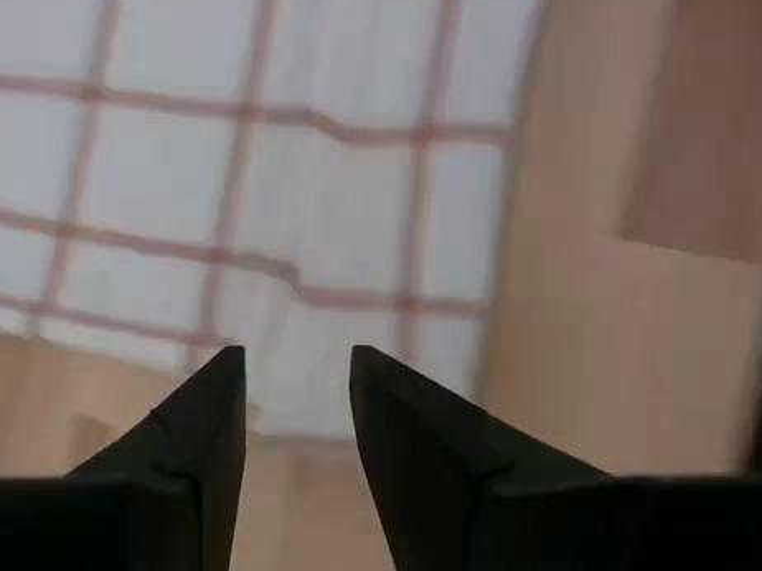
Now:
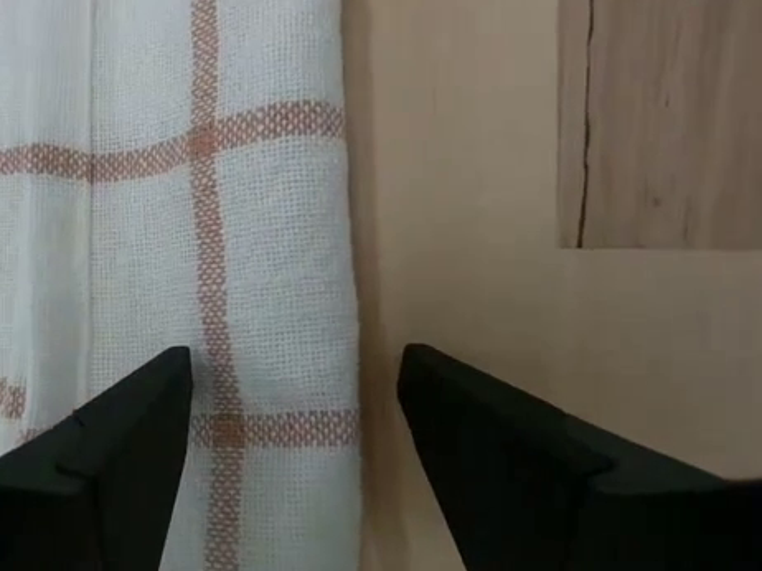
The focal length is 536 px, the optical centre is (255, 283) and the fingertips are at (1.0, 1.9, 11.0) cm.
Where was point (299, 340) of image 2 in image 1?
[462, 259]
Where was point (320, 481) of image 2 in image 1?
[461, 335]
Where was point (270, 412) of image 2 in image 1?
[435, 296]
